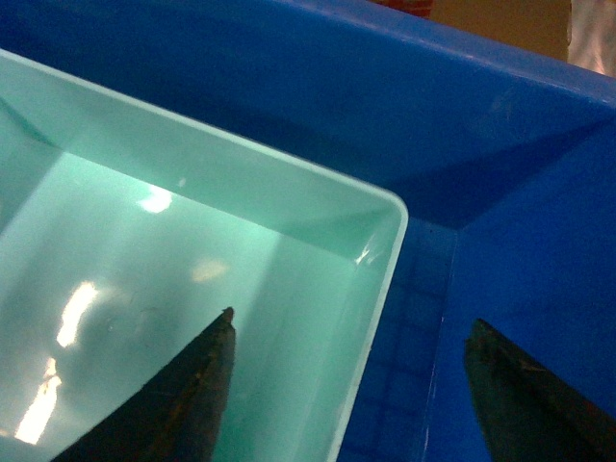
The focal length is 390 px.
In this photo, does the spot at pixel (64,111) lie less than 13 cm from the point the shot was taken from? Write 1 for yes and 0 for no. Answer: 0
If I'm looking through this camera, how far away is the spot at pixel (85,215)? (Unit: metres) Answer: Around 0.299 m.
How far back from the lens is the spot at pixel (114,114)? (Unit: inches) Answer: Around 8.9 in.
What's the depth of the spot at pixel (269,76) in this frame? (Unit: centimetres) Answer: Around 22.3 cm.
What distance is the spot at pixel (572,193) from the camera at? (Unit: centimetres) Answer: Around 19.0 cm.
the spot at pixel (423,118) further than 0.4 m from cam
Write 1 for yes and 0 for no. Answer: 0
